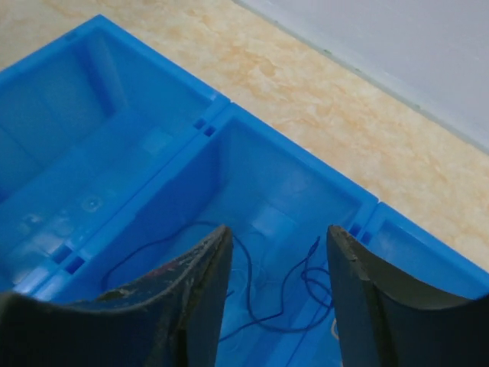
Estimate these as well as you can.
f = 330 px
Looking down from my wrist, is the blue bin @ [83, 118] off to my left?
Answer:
yes
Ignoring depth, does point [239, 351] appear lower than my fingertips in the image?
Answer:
yes
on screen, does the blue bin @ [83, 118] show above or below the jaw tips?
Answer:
above
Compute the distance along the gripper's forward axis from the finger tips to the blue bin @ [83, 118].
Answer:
around 0.196 m
